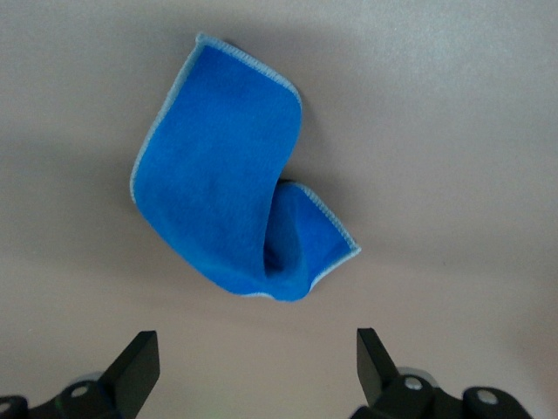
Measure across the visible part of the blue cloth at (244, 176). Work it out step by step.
Physical size ≈ 18.4 cm
Opposite edges: (154, 121), (358, 246)
Size in the image = √((358 - 154)² + (246 - 121)²) = 239 px
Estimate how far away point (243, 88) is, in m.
0.226
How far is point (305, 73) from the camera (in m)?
0.226
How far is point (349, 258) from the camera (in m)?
0.288
